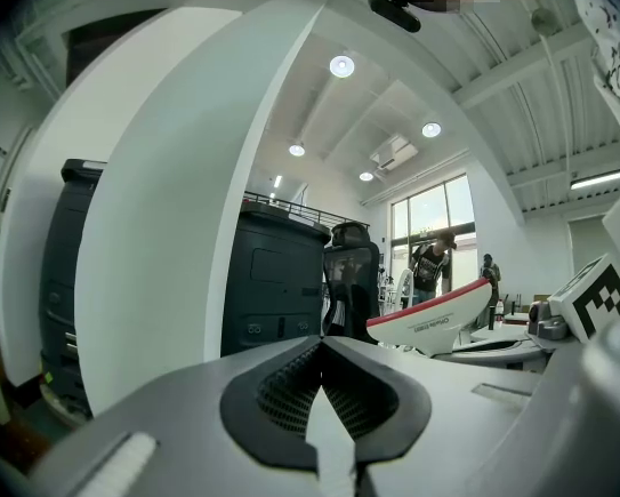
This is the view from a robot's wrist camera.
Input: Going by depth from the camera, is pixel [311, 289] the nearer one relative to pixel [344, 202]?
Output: Yes
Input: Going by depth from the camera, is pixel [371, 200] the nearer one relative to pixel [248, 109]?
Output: No
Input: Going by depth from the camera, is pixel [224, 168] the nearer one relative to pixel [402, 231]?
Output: Yes
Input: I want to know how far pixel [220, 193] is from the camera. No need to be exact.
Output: Looks like 8 inches.
